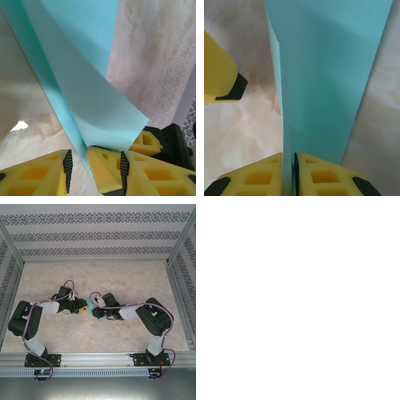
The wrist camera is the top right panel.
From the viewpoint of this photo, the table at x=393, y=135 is 8.6 centimetres away.
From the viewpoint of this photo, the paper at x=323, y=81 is 10.9 centimetres away.
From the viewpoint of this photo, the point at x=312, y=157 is 8.2 centimetres away.
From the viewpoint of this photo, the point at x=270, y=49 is 14.0 centimetres away.
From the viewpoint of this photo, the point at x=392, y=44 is 9.6 centimetres away.
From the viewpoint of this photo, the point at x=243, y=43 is 15.9 centimetres away.
